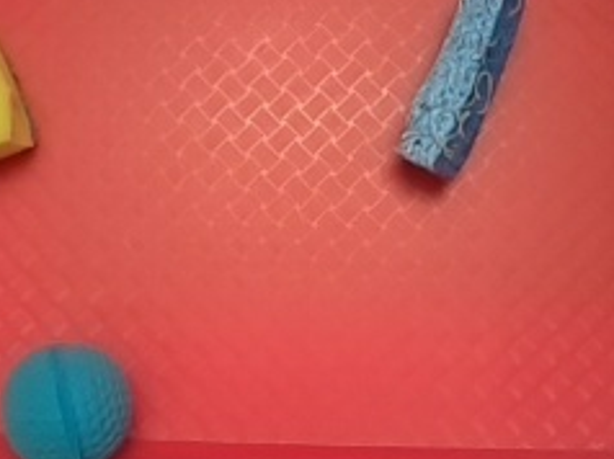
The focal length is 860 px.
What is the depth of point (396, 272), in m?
0.292
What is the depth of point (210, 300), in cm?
29.3
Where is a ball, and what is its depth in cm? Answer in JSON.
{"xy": [70, 408], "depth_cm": 25.3}
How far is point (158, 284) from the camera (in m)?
0.294
